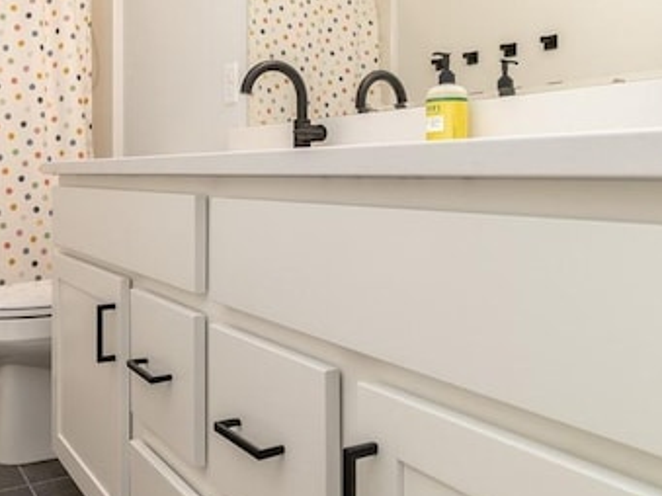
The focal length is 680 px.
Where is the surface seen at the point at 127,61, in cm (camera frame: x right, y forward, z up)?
(-77, 245, 71)

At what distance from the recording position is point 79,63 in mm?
2529

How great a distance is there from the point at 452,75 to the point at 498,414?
0.82 meters

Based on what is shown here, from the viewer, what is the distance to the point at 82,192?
1.39m

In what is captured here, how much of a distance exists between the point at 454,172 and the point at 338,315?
8.3 inches

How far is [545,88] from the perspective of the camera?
1.14 m

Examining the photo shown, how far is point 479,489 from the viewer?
23.0 inches

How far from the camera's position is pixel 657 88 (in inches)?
39.4

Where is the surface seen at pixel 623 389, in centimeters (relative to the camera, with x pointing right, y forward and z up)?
(19, 49, -9)

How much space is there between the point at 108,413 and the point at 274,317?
2.08 feet

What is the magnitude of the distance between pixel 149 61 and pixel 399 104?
125cm

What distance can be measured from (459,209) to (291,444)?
1.12 feet

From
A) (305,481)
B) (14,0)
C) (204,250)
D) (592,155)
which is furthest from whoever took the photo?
(14,0)

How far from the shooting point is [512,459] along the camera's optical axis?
1.84 ft

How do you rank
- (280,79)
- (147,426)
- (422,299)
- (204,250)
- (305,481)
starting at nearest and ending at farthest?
(422,299) → (305,481) → (204,250) → (147,426) → (280,79)

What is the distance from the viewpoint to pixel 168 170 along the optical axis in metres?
1.01

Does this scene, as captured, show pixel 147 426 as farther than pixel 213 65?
No

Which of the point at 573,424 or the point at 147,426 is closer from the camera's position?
the point at 573,424

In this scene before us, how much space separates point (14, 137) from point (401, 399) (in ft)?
7.32

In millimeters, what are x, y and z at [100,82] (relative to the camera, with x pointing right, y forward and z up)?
(-951, 2658, 682)

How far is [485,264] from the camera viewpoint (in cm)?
57

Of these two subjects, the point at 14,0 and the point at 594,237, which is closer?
the point at 594,237

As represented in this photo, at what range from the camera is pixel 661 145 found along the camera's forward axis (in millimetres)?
454
